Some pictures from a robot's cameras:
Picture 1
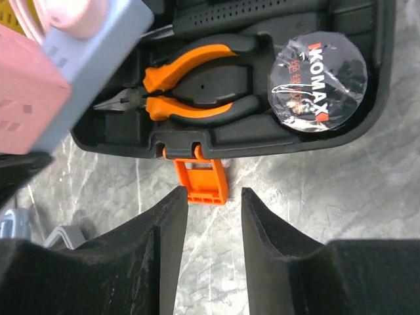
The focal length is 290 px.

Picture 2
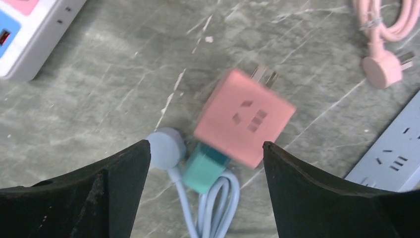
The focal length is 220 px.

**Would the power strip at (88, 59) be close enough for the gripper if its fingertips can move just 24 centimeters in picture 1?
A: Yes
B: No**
A

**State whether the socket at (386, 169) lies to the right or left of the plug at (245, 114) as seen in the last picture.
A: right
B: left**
A

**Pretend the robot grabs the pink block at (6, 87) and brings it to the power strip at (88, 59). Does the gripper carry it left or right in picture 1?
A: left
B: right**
B

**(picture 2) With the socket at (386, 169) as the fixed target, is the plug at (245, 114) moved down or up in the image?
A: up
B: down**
B

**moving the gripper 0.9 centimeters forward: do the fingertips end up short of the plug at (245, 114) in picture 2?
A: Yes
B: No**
A

